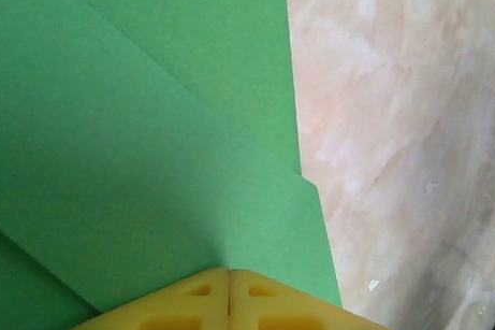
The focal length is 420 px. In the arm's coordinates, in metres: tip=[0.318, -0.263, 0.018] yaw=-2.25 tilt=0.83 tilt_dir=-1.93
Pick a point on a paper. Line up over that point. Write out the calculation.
Paper: at (104, 113)
Spot straight below the gripper: (222, 287)
Error right in the picture ≈ -0.028 m
Error up in the picture ≈ 0.043 m
Picture right, in the arm's axes = (cos(yaw), sin(yaw)) = (cos(-2.25), sin(-2.25)) = (-0.628, -0.778)
Picture up, in the arm's axes = (-sin(yaw), cos(yaw)) = (0.778, -0.628)
Move = error right × picture right + error up × picture up = -0.028 × (-0.628, -0.778) + 0.043 × (0.778, -0.628) = (0.051, -0.005) m
Goal = tip + move = (0.318, -0.263) + (0.051, -0.005) = (0.369, -0.268) m
Distance to move = √(0.051² + (-0.005)²) = 0.051 m
Lined up before the move (within 0.02 m)? 0.051 ≥ 0.02, so no
